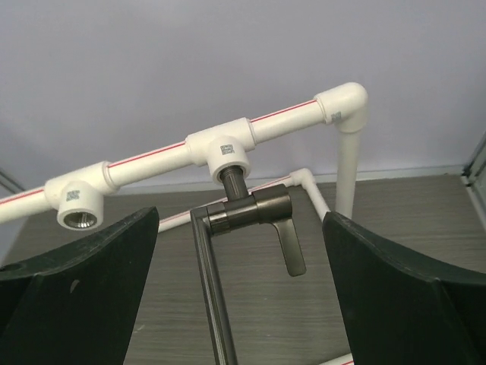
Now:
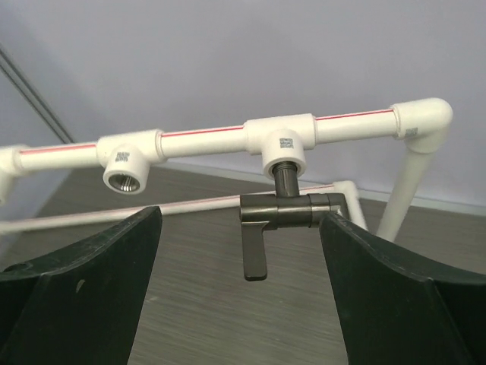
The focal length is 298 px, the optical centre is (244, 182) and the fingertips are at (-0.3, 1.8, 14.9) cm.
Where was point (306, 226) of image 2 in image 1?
[257, 223]
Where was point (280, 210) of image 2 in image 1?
[229, 214]
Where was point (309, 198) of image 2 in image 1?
[253, 197]
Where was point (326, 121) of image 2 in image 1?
[260, 121]
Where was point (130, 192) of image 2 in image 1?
[88, 227]
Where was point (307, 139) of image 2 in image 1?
[246, 141]
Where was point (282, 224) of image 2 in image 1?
[235, 226]
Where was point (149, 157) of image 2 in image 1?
[101, 190]
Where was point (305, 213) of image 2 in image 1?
[252, 211]
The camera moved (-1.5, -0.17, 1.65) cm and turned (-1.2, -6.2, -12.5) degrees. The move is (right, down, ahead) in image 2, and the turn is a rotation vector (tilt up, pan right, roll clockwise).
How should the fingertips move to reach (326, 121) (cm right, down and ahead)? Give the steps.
Same point in image 1: (260, 121)
Lens distortion: small
With the camera's turn undone = (260, 121) rotated by (1.2, 6.2, 12.5) degrees = (306, 122)
Shift in x = 306 - 326 = -20 px
Pixels from centre = 306 - 244 = 62 px
Depth = (focal length · move right - pixels from centre · move ahead) / shift = (298 · (-1.5) - 62 · 1.65) / (-20) = (-447 - 102.3) / (-20) = -549.3 / (-20) = 27.5 cm
Right of the camera = (x - centre x) · depth / focal length = (326 - 244) · 27.5 / 298 = 7.6 cm
Down from the camera = (y - centre y) · depth / focal length = (121 - 182) · 27.5 / 298 = -5.6 cm
From the fingertips = (right, down, depth) - fingertips = (7.6, -5.6, 27.5) - (-0.3, 1.8, 14.9) = (7.9, -7.4, 12.6) cm
Between the fingers? no
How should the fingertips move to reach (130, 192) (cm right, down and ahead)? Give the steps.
Same point in image 1: (88, 227)
Lens distortion: small
With the camera's turn undone = (88, 227) rotated by (1.2, 6.2, 12.5) degrees = (122, 189)
Shift in x = 122 - 130 = -8 px, too small to triangulate
Depth by eye ≈ 27.4 cm
Right of the camera = (x - centre x) · depth / focal length = (130 - 244) · 27.4 / 298 = -10.5 cm
Down from the camera = (y - centre y) · depth / focal length = (192 - 182) · 27.4 / 298 = 0.9 cm
From the fingertips = (right, down, depth) - fingertips = (-10.5, 0.9, 27.4) - (-0.3, 1.8, 14.9) = (-10.2, -0.9, 12.5) cm
Between the fingers? no
